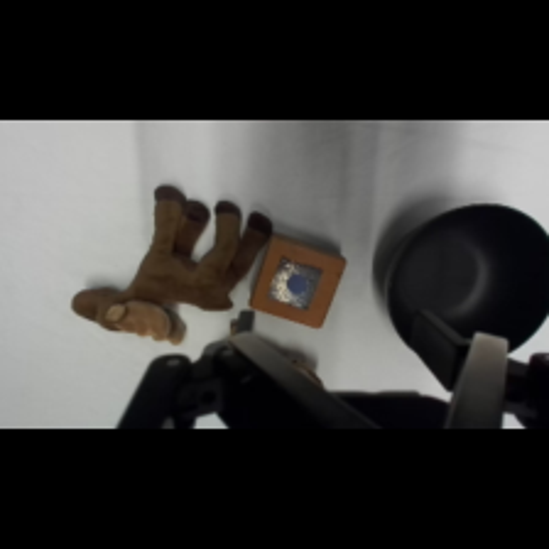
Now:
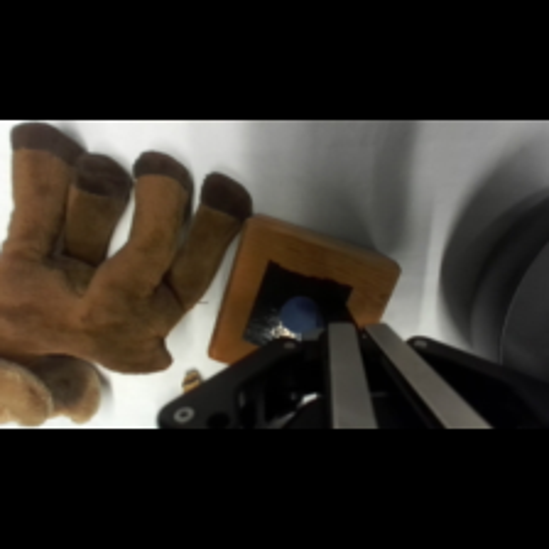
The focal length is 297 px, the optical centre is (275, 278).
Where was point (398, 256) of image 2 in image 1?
[349, 255]
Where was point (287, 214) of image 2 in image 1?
[291, 232]
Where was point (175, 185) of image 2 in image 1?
[236, 217]
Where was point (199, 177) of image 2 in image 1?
[245, 212]
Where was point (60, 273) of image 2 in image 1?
[179, 260]
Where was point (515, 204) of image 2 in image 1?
[410, 229]
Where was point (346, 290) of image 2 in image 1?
[320, 272]
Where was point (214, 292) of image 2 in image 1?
[251, 272]
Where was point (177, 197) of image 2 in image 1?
[237, 224]
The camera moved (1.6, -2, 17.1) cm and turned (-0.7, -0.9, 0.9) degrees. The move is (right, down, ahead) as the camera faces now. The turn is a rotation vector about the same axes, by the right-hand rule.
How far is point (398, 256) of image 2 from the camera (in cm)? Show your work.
Match in image 1: (349, 255)
Lens distortion: small
With the camera's turn undone = (349, 255) rotated by (0.7, 0.9, -0.9) degrees = (354, 250)
Parallax in x = 354 − 398 = -44 px
Pixels from centre = 354 − 275 = 79 px
Depth = (focal length × move right − pixels from centre × move ahead) ÷ parallax = (297 × 1.6 − 79 × 17.1) ÷ (-44) = (475.2 − 1350.9) ÷ (-44) = -875.7 ÷ (-44) = 19.9 cm
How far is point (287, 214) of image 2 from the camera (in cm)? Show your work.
Match in image 1: (291, 232)
Lens distortion: small
With the camera's turn undone = (291, 232) rotated by (0.7, 0.9, -0.9) degrees = (295, 228)
Parallax in y = 228 − 214 = 14 px
Pixels from centre = 228 − 278 = -50 px
Depth = (focal length × move down − pixels from centre × move ahead) ÷ parallax = (297 × (-2) − (-50) × 17.1) ÷ 14 = (-594 − (-855)) ÷ 14 = 261 ÷ 14 = 18.6 cm
